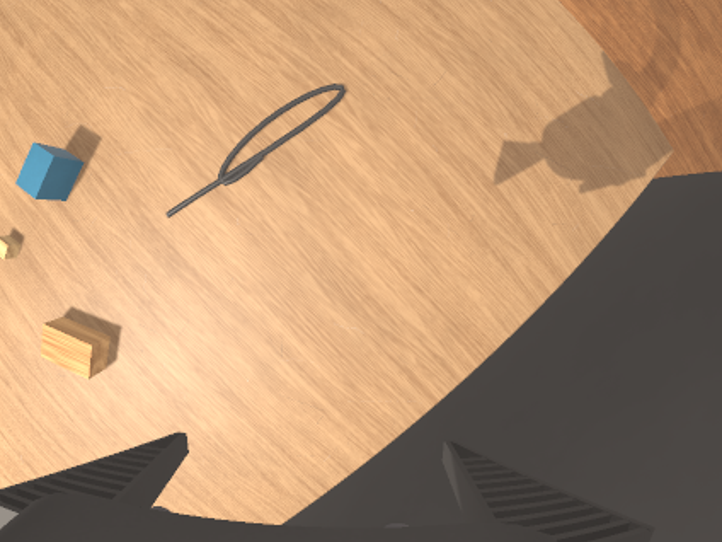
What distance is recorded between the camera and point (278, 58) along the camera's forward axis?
1.178 feet

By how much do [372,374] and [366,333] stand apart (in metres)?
0.042

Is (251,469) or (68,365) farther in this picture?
(251,469)

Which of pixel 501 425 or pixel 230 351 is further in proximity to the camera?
pixel 230 351

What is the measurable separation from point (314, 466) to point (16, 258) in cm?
43.0

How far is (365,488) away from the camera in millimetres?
439

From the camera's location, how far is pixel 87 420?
0.388 m

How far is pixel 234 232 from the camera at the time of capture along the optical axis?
14.74 inches

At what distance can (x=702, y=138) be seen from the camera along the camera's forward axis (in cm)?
131.9

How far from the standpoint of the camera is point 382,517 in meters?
0.366

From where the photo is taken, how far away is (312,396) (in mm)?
393

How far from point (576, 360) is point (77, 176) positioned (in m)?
0.542

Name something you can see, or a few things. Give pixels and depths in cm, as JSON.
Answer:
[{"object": "block", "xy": [75, 346], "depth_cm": 34.1}]

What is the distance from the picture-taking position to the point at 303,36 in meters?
0.358

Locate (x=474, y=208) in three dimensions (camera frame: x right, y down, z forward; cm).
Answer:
(10.9, -6.0, 38.1)

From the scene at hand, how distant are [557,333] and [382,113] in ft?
0.950

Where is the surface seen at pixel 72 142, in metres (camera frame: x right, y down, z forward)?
(-0.313, -0.149, 0.356)

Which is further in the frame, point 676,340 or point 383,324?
point 383,324
